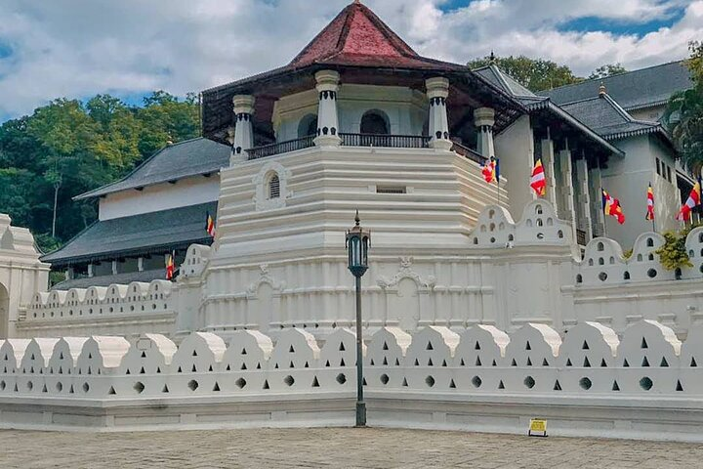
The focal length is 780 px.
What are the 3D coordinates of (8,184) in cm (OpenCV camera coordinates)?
(-2926, -429, 6638)

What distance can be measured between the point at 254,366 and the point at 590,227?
22434 millimetres

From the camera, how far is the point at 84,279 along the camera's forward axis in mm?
39031

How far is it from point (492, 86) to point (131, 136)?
53727 mm

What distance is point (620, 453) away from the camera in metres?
9.05

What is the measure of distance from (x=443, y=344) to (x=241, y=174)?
13171mm

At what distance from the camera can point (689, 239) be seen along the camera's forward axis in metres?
18.2

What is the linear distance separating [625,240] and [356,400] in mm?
23779

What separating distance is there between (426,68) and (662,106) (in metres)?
31.8

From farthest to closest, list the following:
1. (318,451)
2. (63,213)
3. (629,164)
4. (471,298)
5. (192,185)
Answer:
(63,213), (192,185), (629,164), (471,298), (318,451)

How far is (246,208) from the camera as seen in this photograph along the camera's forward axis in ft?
77.7

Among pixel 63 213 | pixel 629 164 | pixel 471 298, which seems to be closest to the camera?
pixel 471 298

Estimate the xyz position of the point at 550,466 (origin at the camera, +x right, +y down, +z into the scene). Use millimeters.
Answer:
(2073, 2420, 8125)

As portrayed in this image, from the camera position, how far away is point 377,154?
74.4ft

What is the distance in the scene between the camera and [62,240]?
2623 inches

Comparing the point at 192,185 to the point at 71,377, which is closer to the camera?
the point at 71,377

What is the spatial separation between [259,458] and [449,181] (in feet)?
48.6

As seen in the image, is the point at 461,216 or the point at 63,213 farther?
the point at 63,213

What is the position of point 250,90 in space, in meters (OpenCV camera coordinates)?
(-3.13, -4.47, 24.14)

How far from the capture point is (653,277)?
1883cm

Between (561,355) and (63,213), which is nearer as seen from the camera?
(561,355)

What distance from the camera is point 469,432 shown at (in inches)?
458

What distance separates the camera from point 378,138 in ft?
76.1
